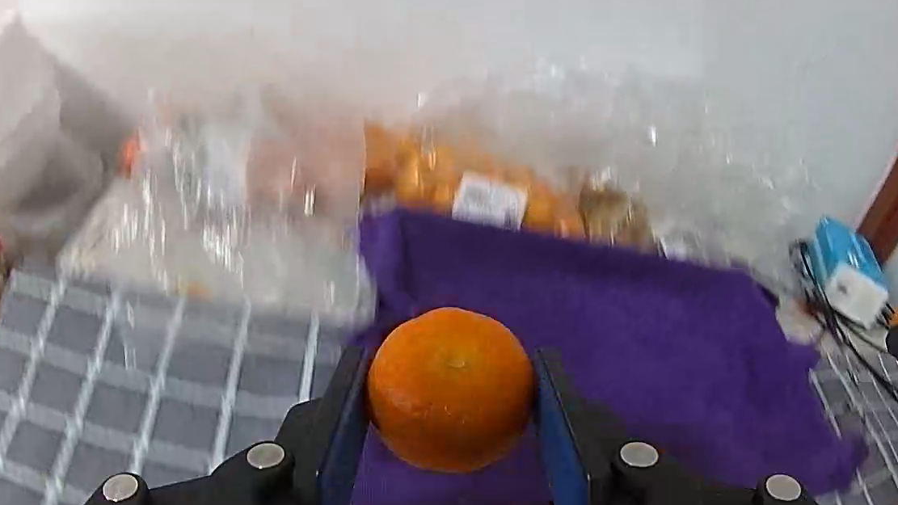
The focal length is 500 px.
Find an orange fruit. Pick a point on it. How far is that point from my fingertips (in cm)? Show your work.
Where the fingertips would meet: pixel (450, 364), depth ≈ 13.1 cm
Orange fruit: pixel (451, 379), depth ≈ 10.0 cm
Ahead = object depth − fingertip depth = 10.0 − 13.1 = -3.1 cm
Right of the fingertips ≈ 0.0 cm
Down from the fingertips ≈ -0.5 cm
Total distance = √(ahead² + right² + down²) = √((-3.1)² + 0.0² + (-0.5)²) = 3.1 cm
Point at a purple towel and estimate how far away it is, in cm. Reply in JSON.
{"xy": [685, 350], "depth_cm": 35.2}
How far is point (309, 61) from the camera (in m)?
0.45
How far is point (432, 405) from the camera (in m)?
0.10
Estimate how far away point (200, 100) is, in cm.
33.0
